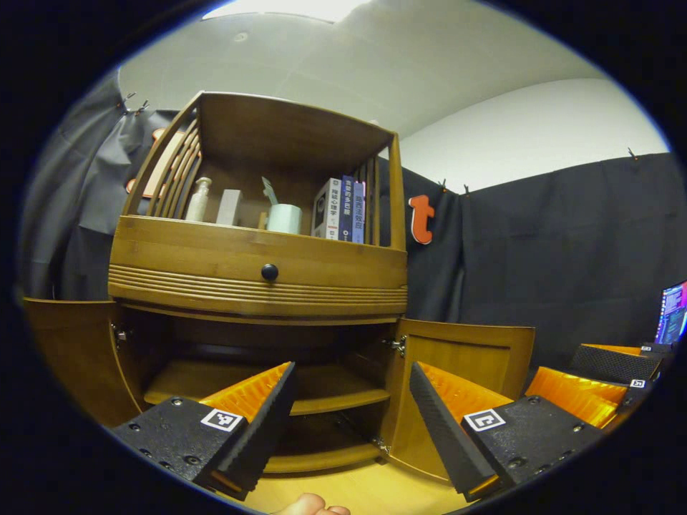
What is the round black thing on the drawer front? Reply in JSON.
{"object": "drawer knob"}

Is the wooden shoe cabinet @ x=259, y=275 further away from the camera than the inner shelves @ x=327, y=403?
nope

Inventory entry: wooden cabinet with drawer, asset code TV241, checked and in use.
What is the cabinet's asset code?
TV241

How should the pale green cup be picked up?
Grip its sides gently and keep it upright

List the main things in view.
Wooden cabinet, books, pale green cup, pale bottle, dark curtains, red letter, screen, grippers

